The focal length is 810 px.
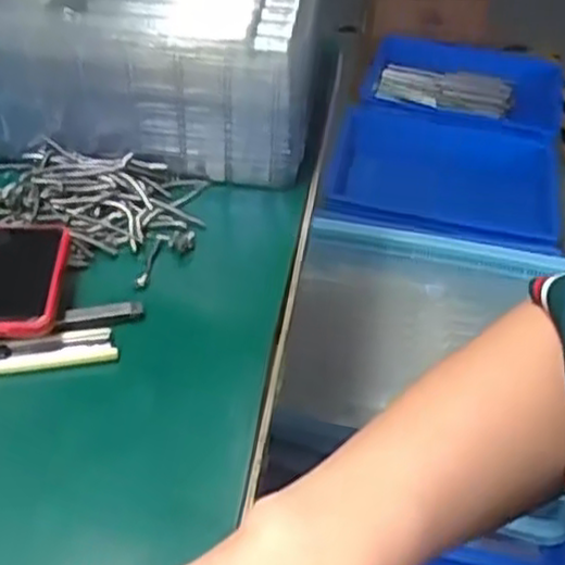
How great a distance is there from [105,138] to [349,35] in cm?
164.3

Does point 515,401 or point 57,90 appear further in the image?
point 57,90

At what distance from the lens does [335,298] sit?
83.0 cm

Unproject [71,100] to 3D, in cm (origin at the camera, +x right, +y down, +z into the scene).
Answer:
(-12.5, -10.8, 47.8)

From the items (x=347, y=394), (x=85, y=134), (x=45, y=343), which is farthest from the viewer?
(x=347, y=394)

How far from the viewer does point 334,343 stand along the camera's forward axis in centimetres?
80.0

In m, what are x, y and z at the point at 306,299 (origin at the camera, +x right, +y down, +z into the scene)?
(0.025, 0.017, 0.825)

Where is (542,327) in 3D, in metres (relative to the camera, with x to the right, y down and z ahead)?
(0.110, 0.019, 0.347)

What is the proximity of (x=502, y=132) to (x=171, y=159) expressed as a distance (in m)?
1.187

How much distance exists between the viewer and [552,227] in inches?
62.12

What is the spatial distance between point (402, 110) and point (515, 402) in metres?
1.306

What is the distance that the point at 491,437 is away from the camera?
30.8cm

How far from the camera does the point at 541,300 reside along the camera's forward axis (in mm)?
354

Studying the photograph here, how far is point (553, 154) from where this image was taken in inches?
63.47

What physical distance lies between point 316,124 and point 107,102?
13.7 centimetres

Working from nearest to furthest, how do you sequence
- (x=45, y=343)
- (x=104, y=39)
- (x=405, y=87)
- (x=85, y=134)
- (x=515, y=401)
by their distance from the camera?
1. (x=515, y=401)
2. (x=45, y=343)
3. (x=104, y=39)
4. (x=85, y=134)
5. (x=405, y=87)

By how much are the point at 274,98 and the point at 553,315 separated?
8.07 inches

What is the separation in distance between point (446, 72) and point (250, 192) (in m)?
1.362

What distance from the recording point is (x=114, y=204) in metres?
0.481

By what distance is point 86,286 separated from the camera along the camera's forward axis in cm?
45.4

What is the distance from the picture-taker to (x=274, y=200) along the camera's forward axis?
515 millimetres

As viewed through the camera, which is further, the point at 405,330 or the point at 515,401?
the point at 405,330
